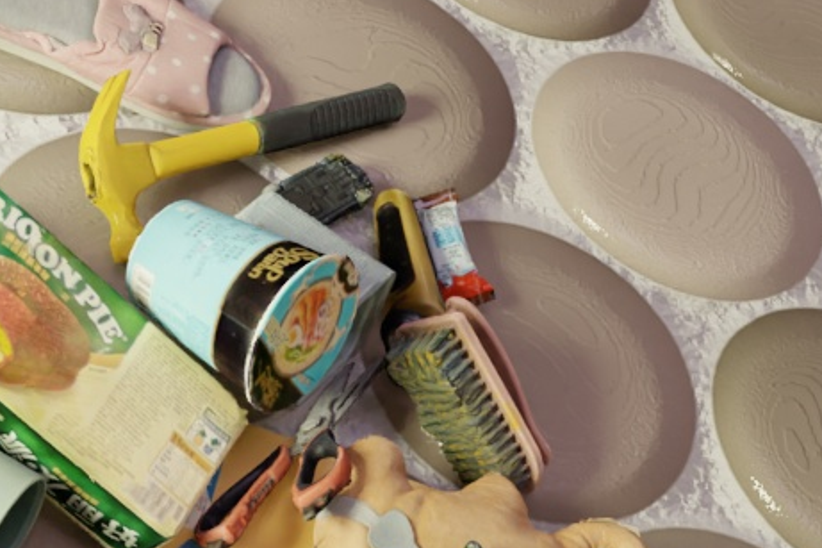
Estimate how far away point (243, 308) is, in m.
0.979
